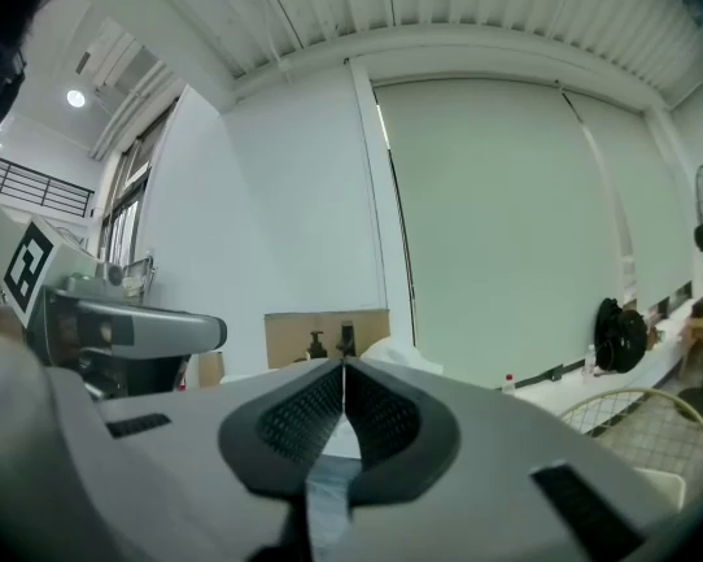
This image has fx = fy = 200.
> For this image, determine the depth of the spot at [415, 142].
The camera is 38.5 inches from the spot at [415, 142].
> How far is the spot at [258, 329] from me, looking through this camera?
37.2 inches, roughly.
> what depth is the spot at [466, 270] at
It's 35.9 inches away.
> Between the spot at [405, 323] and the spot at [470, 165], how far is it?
approx 37.7 inches
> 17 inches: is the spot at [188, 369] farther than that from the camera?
yep
